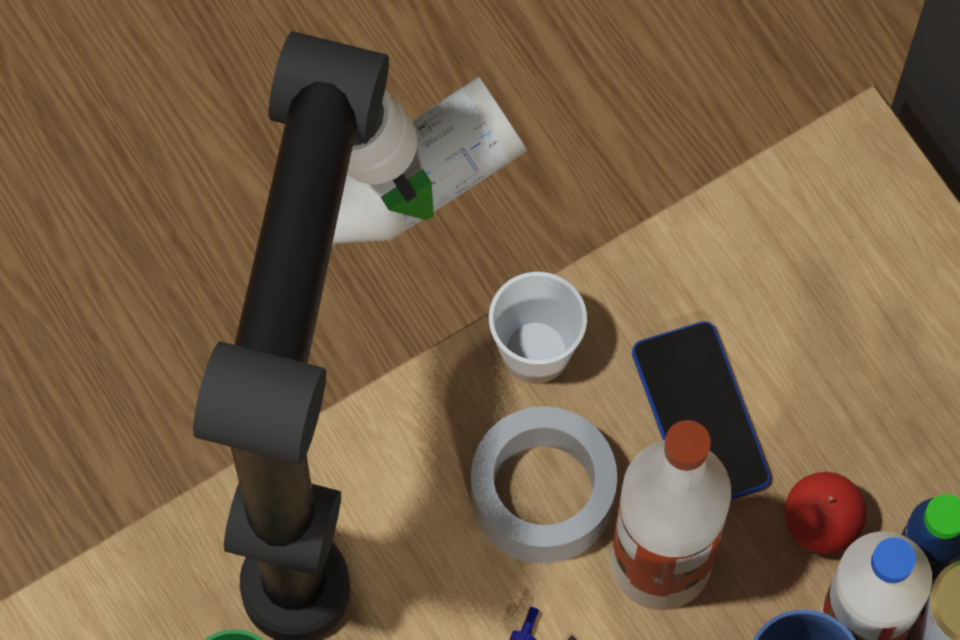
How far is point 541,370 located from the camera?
94.53 inches

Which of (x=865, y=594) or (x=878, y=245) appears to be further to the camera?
(x=878, y=245)

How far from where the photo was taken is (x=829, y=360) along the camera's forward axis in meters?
2.462

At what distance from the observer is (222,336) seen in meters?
3.312

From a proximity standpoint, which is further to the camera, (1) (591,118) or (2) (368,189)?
(1) (591,118)

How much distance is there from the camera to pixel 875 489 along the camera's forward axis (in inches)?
95.57

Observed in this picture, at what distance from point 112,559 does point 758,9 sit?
1292 millimetres

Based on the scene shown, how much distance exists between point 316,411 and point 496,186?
1.413 metres

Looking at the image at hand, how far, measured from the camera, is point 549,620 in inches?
94.16

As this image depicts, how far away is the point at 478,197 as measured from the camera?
3.366 m

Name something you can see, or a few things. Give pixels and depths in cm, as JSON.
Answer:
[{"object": "bottle", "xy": [936, 531], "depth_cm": 229.5}, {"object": "phone", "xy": [704, 396], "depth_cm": 244.3}]

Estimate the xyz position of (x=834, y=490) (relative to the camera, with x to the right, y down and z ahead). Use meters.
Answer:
(0.263, 0.127, 2.369)

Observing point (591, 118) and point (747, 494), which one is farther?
point (591, 118)

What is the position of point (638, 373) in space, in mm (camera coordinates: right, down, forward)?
(122, 41, 2455)

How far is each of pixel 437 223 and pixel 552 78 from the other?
20.7 centimetres

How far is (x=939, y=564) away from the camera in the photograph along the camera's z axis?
7.677 ft

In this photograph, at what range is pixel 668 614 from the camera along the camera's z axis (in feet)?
7.853

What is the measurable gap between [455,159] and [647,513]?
13.25 inches
